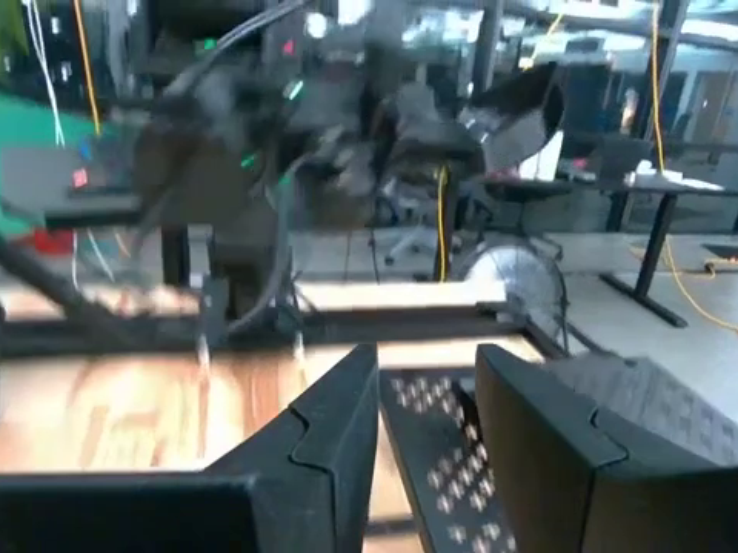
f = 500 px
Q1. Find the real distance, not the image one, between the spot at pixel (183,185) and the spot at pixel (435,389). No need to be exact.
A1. 0.19 metres

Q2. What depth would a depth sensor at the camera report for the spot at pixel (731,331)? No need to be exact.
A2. 2.75 metres

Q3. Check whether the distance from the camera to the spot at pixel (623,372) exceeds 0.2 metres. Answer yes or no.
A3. yes

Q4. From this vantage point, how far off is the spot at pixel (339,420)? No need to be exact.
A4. 0.07 metres

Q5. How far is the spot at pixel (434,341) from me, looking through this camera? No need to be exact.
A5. 0.65 metres

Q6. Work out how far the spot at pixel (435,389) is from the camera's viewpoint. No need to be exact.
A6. 0.31 metres

